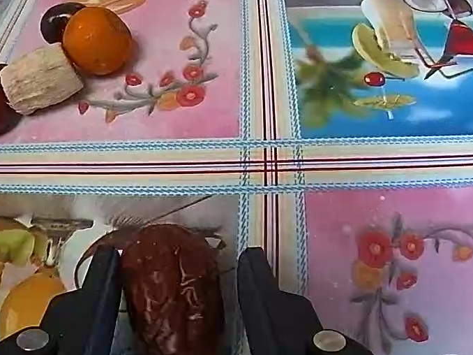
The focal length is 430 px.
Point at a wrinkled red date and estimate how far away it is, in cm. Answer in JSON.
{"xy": [174, 309], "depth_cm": 10.1}
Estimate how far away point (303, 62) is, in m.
0.178
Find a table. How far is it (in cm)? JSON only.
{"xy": [425, 111], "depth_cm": 15.1}
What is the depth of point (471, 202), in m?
0.125
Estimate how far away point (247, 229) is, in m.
0.138
